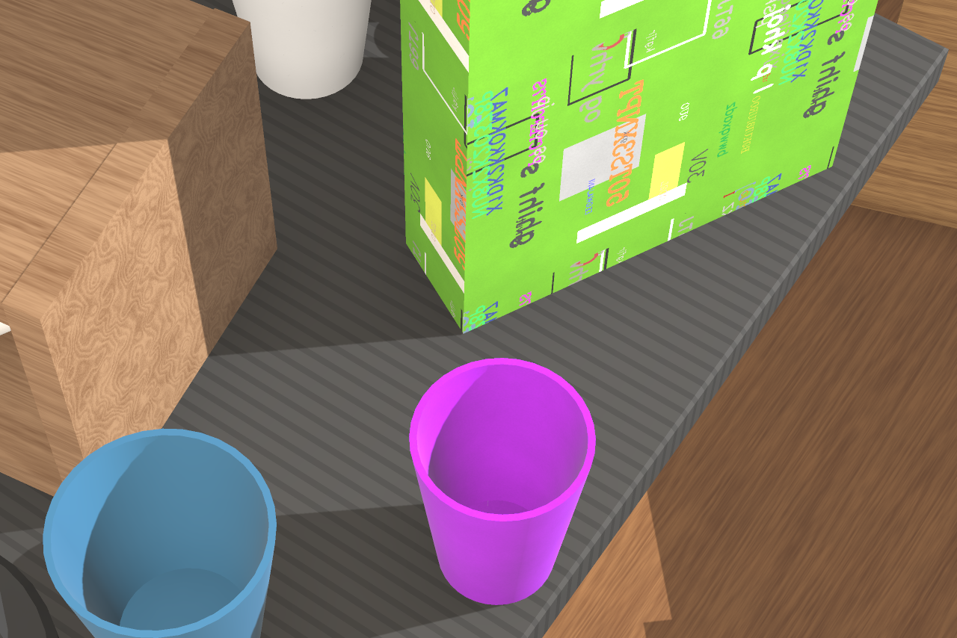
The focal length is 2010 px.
How much jaw opening does the cup at (501, 467) require, in inches? Round it.

3 inches

From the camera, how far is the cup at (501, 467)?
[a] 53 inches
[b] 22 inches
[c] 34 inches
[d] 14 inches

[c] 34 inches

